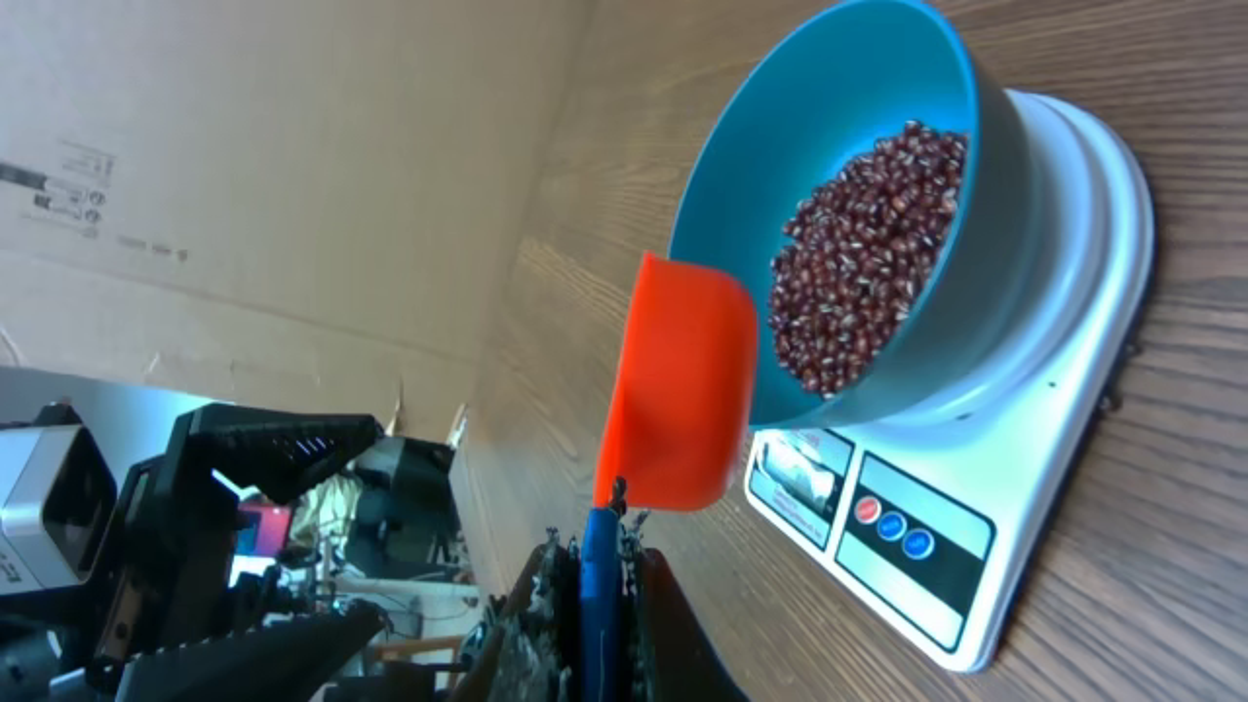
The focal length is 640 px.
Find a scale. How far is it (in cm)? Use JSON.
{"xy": [907, 496], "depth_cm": 26.1}
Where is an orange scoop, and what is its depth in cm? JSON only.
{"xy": [677, 416], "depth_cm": 13.8}
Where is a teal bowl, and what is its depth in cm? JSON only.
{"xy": [872, 69], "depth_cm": 26.0}
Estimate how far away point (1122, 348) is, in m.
0.221
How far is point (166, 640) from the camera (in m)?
0.247
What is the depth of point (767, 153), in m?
0.307
